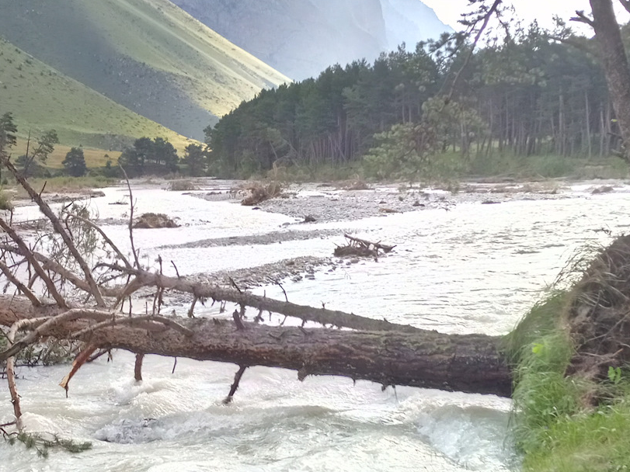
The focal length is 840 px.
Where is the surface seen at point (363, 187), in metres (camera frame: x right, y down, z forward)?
(3.44, -3.72, 65.50)

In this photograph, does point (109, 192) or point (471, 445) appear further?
point (109, 192)

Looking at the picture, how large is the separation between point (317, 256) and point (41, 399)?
1351 cm

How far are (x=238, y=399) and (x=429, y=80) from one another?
15.6 ft

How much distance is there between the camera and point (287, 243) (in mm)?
27521

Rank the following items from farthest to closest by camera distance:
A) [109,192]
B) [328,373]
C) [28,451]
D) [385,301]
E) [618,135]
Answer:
[109,192] > [385,301] > [618,135] > [328,373] > [28,451]

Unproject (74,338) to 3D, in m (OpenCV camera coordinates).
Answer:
(-2.90, 1.25, 9.85)

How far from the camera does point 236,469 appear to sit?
8.02 meters

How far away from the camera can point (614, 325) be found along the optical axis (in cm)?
944

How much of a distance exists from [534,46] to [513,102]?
64552mm

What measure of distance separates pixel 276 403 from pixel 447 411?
6.66 ft

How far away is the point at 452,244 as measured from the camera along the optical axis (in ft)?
87.3

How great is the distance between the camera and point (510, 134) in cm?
7801

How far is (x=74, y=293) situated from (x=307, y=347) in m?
6.34

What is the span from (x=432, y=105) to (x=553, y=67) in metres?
52.2

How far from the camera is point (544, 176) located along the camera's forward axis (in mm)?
67534

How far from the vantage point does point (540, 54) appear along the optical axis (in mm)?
11959

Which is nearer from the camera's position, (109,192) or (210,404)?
(210,404)

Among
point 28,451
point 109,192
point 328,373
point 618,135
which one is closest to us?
point 28,451

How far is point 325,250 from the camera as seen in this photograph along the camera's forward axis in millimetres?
25484

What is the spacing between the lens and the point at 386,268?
70.3 ft

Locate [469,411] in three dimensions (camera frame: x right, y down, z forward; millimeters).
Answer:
(1732, 2023, 10138)

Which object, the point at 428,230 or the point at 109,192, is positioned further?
the point at 109,192
